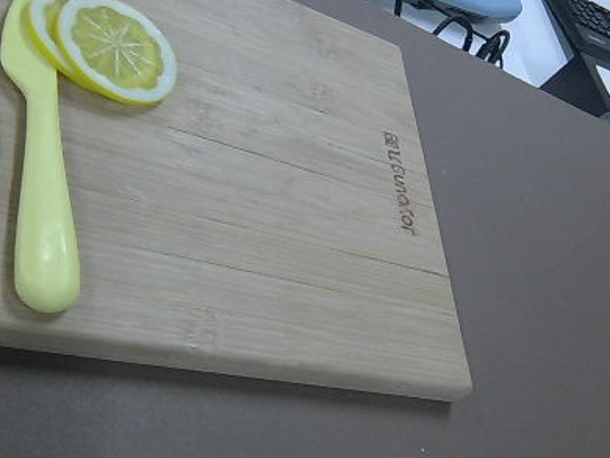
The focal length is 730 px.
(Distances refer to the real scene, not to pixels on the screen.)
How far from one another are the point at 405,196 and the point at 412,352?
9.7 cm

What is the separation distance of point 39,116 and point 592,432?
0.332 metres

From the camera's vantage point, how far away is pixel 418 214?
39.9 cm

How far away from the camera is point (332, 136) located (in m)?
0.395

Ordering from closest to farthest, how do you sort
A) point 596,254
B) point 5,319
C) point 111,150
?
point 5,319 < point 111,150 < point 596,254

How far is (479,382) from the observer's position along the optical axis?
0.379 m

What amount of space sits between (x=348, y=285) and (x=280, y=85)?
122 mm

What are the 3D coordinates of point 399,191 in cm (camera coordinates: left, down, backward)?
(-5.3, -2.1, -40.1)

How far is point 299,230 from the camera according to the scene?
0.346 meters

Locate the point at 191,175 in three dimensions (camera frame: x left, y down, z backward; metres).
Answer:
(0.051, -0.024, -0.330)

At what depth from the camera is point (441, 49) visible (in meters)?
0.537

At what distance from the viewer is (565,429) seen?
39.5 centimetres

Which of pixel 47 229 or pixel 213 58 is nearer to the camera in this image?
pixel 47 229

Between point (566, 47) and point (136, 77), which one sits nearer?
point (136, 77)

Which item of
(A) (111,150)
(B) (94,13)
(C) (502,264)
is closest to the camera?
(A) (111,150)

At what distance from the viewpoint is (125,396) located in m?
0.277

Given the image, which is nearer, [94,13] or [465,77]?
[94,13]

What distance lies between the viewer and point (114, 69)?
1.070ft

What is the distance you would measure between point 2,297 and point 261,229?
0.384 ft

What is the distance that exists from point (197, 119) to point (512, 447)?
228mm

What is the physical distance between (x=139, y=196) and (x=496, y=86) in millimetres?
340

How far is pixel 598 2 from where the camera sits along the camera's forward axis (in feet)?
3.568

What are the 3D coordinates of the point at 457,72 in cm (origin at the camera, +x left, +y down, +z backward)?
(-11.3, -11.6, -53.2)
